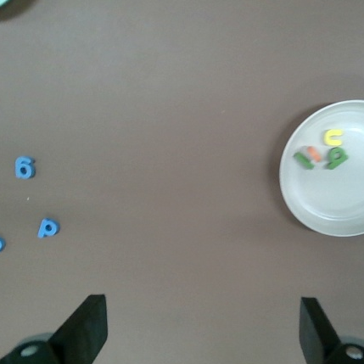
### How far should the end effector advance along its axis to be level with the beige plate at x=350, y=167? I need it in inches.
12.8 inches

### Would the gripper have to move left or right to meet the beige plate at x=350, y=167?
right

